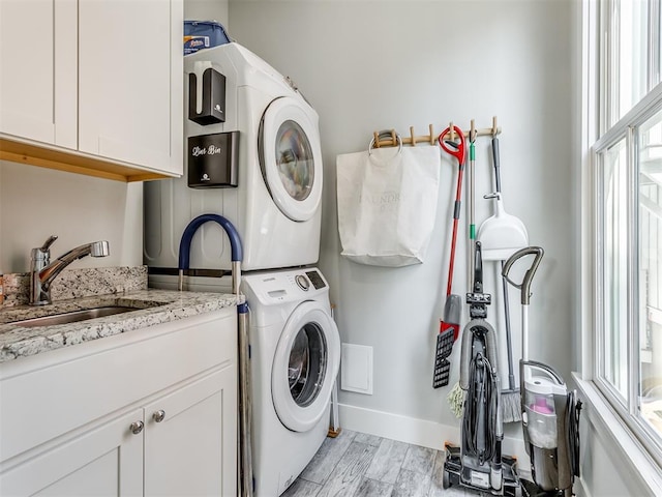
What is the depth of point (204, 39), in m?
1.718
